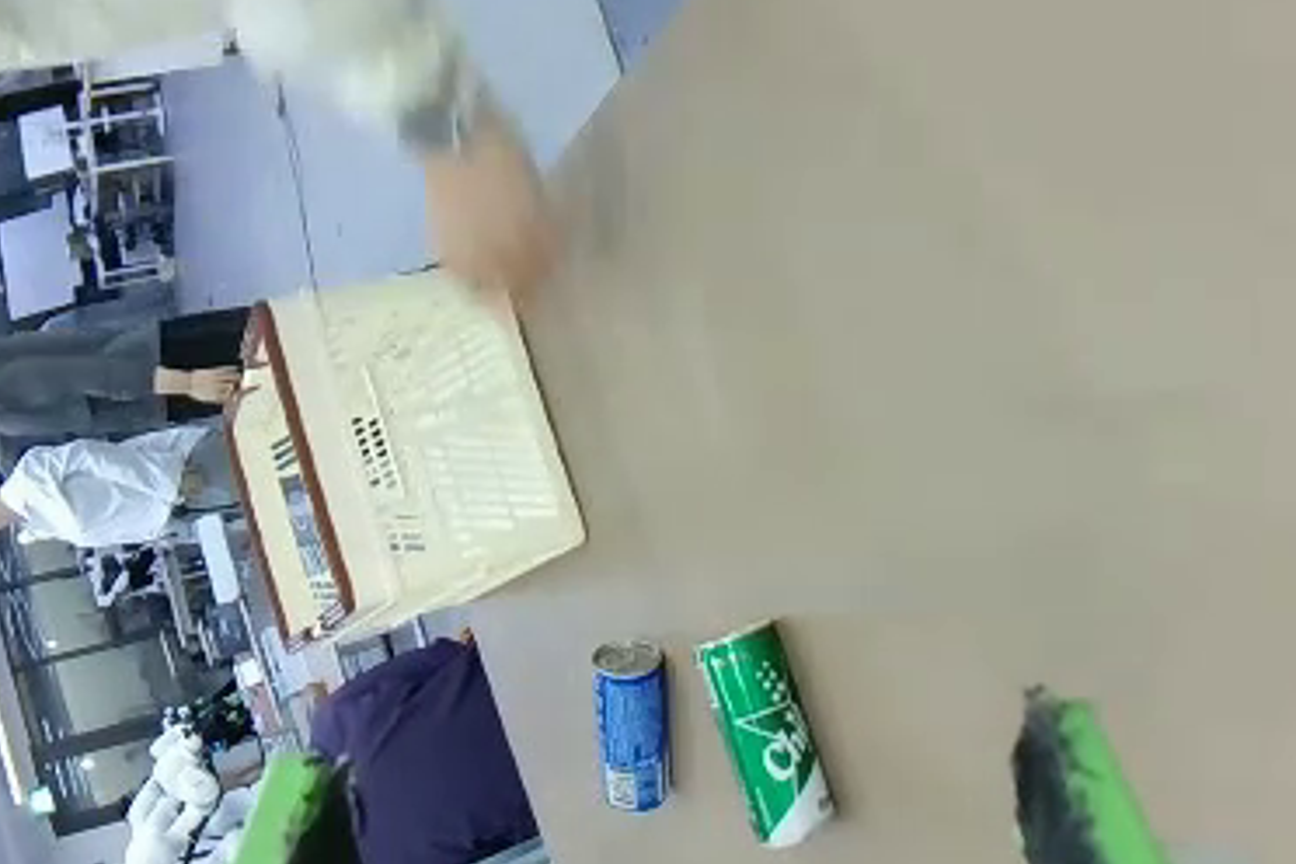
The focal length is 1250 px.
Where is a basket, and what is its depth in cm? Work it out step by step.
Position in the image: (398, 461)
Edge pixels: (346, 287), (441, 607)
Size in the image = √((441 - 346)² + (607 - 287)²) = 334 px
True size ≈ 26.5 cm
Depth = focal length × true size / size in the image = 1250 × 26.5 / 334 = 99.2 cm
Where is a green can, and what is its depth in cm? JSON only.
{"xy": [747, 667], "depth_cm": 74.9}
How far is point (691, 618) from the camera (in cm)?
87.5
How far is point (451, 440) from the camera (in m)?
0.976
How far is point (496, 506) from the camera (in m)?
0.981
